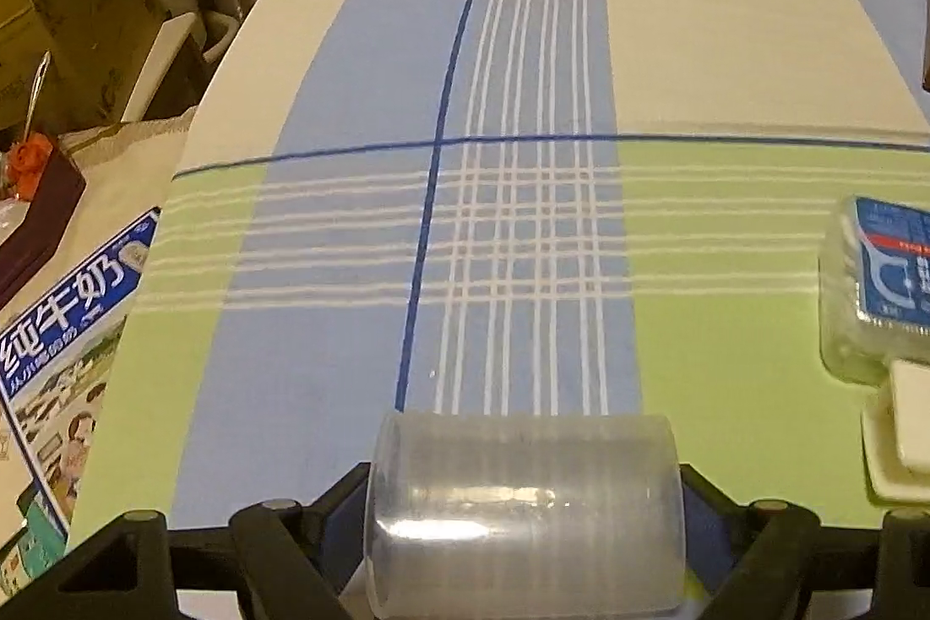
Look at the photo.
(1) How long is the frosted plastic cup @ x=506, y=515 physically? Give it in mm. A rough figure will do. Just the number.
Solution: 67
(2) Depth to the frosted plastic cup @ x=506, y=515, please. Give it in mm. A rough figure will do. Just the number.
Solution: 126
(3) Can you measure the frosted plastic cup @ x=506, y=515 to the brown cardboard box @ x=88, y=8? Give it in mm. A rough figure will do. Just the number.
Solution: 1054
